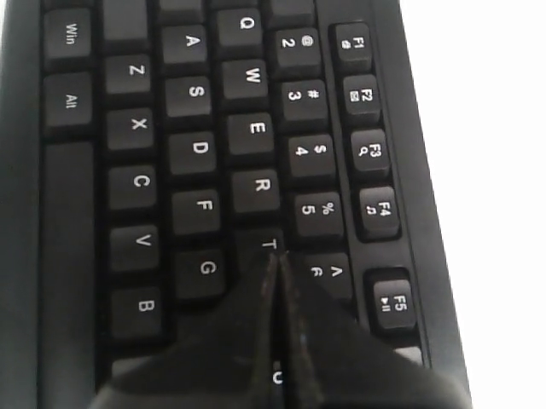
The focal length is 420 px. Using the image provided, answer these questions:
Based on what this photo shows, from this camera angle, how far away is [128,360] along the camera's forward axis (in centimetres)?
12.1

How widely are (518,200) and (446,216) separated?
2.7cm

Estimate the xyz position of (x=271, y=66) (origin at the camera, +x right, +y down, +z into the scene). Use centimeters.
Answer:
(0.0, -4.1, 14.1)

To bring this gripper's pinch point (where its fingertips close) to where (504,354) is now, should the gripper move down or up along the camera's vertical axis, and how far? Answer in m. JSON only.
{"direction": "down", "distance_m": 0.022}

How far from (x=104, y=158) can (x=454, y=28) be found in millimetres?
137

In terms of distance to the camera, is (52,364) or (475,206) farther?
(475,206)

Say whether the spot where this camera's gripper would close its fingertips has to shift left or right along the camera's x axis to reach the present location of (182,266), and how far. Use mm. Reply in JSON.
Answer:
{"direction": "left", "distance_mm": 28}

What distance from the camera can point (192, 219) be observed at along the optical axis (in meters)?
0.129

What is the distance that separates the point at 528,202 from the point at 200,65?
0.125 meters

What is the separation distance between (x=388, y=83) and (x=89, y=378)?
0.423 ft

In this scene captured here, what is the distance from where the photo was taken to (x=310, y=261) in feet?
0.415

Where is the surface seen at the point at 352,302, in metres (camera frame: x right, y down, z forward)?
(0.024, 0.035, 0.127)

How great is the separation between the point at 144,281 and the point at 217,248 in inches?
0.92

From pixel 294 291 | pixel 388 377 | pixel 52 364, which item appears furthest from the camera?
pixel 52 364

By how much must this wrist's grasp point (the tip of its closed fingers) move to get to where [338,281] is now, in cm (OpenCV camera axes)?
(1.8, -0.6, 0.6)

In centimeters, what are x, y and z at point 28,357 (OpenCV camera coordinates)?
(-7.1, 4.9, 12.3)

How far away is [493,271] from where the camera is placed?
0.147m

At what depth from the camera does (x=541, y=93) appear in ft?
0.525

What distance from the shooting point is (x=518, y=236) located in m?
0.149

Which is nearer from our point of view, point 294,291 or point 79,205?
point 294,291

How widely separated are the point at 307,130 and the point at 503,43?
0.090 metres

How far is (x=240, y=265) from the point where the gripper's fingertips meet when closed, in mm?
17

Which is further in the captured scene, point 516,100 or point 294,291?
point 516,100

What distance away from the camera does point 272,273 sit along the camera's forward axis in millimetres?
101

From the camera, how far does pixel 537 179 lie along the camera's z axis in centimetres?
15.3

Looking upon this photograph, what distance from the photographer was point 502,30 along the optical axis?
0.540ft

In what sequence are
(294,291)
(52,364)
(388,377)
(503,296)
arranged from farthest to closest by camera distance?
(503,296) > (52,364) > (294,291) > (388,377)
